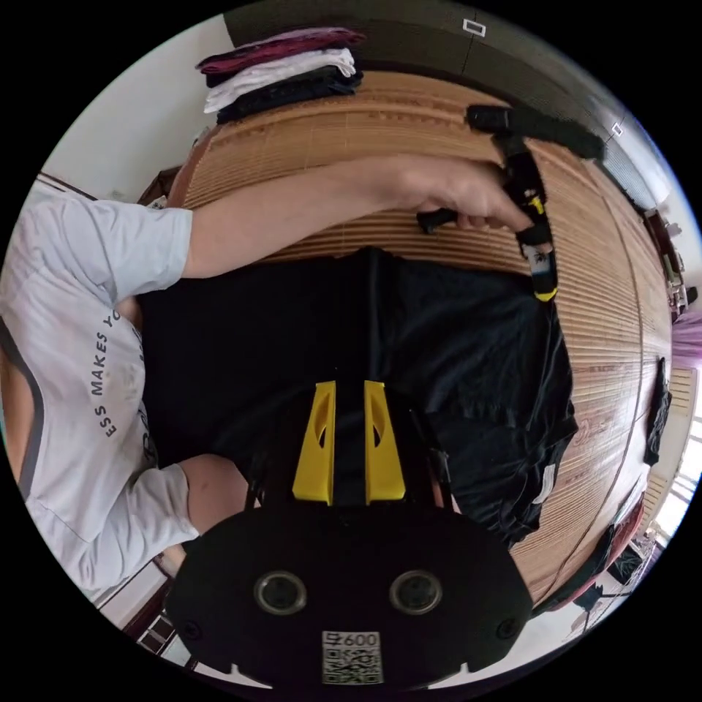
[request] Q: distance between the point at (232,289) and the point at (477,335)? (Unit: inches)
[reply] 19.3in
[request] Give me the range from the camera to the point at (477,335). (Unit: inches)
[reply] 13.5in
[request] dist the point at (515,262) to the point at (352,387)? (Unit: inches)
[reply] 17.6in
